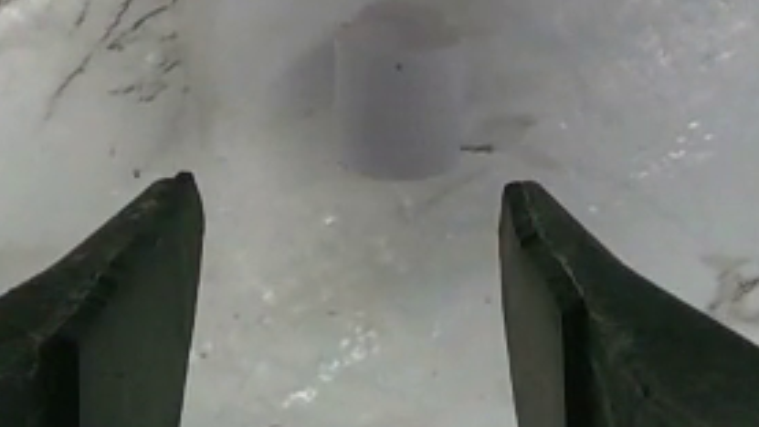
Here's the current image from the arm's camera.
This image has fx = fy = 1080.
If you measured the small white cylinder with a tape, what would you get along its longest side? Give it in centimetres. Roughly is fine.
=> 3 cm
Teleop here, how wide is the small white cylinder so I can set the jaws? Give it in centimetres. Roughly is fine.
=> 2 cm
What is the distance between the camera and the small white cylinder?
1: 72 cm 2: 28 cm 3: 45 cm 4: 18 cm
=> 4
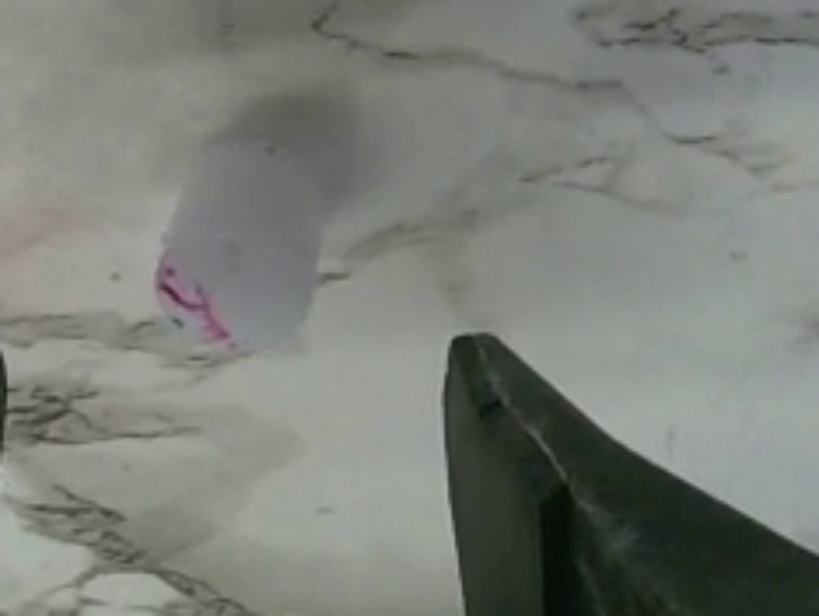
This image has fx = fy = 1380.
What is the distance between the camera and the small white cylinder?
1: 10 cm 2: 5 cm 3: 32 cm 4: 18 cm
=> 4
